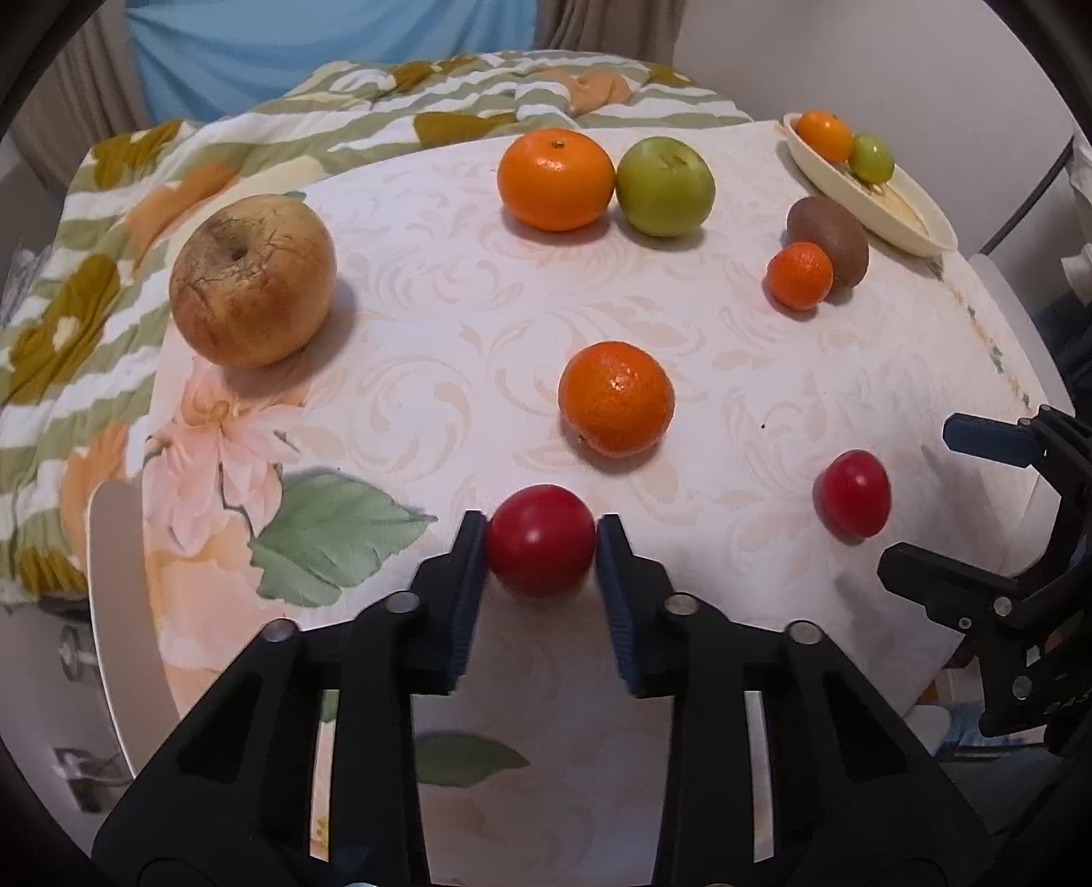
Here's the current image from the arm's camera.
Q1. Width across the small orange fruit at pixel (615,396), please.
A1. About 0.036m

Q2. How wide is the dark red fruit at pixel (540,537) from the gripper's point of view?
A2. About 0.029m

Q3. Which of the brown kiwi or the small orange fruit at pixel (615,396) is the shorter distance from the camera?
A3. The small orange fruit

